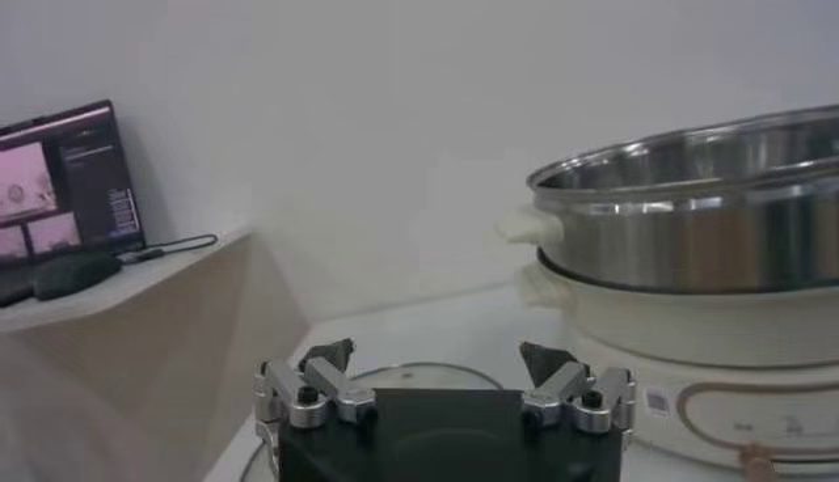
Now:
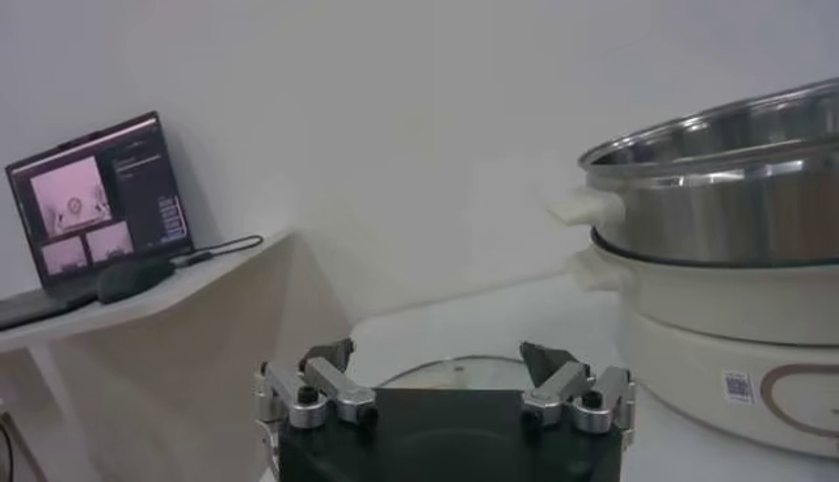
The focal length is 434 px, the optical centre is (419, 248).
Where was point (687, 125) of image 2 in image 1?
[630, 150]
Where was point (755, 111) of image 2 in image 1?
[690, 141]
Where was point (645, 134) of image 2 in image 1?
[592, 156]
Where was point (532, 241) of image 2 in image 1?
[489, 251]
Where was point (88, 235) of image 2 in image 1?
[30, 224]
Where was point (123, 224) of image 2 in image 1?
[70, 215]
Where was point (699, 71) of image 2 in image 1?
[650, 97]
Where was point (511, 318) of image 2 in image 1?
[464, 327]
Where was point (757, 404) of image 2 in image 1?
[672, 418]
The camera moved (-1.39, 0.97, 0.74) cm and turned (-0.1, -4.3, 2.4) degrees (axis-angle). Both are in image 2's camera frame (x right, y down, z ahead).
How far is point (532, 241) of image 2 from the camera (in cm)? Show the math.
In image 1: (489, 251)
Lens distortion: small
Without the rotation = (489, 251) rotated by (0.1, 4.3, -2.4) degrees = (523, 247)
Disparity in x = 523 - 532 = -9 px, too small to triangulate
Estimated depth ≈ 71.5 cm
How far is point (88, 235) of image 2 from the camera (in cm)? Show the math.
In image 1: (30, 224)
Lens distortion: small
Without the rotation = (30, 224) rotated by (0.1, 4.3, -2.4) degrees = (84, 239)
Disparity in x = 84 - 88 = -4 px, too small to triangulate
Estimated depth ≈ 86.9 cm
